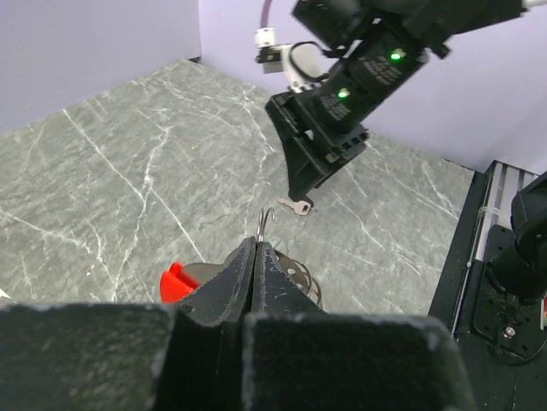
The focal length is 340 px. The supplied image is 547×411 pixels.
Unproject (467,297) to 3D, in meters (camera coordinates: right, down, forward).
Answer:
(0.242, 0.115, 0.421)

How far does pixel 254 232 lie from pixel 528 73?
0.51m

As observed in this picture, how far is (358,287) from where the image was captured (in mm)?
421

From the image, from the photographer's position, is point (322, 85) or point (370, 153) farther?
point (370, 153)

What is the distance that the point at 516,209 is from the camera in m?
0.39

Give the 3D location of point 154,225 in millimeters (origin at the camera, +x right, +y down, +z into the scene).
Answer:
(-162, 28, 461)

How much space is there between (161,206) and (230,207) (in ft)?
0.32

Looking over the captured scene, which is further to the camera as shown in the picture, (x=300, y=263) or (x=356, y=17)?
(x=300, y=263)

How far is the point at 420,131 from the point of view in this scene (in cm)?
68.6

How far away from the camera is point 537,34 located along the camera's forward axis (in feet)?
1.68

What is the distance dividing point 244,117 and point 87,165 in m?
0.30

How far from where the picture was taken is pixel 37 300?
0.37 m

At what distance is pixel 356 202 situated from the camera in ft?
1.74

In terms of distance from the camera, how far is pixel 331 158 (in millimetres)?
355

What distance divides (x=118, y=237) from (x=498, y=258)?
49.0 cm

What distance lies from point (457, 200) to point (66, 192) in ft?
1.99

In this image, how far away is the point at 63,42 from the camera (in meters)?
0.59

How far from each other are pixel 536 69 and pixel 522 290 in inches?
14.23

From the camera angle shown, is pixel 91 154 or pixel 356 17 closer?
pixel 356 17

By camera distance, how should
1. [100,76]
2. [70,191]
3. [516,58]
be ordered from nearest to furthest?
[70,191]
[516,58]
[100,76]

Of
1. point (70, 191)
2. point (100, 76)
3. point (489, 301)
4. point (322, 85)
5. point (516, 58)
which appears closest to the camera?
point (322, 85)

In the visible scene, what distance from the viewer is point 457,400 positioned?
0.094 ft

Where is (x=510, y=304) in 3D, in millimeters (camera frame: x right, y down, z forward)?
(287, 120, 408)
